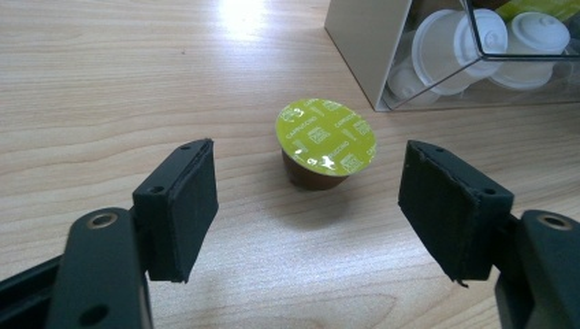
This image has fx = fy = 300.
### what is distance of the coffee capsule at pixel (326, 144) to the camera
About 5.8 inches from the camera.

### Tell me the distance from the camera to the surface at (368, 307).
Roughly 5.5 inches from the viewpoint.

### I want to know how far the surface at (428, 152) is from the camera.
The depth is 3.6 inches.

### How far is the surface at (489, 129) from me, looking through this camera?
9.4 inches from the camera.

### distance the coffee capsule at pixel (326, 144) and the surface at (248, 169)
I get 2.1 inches.

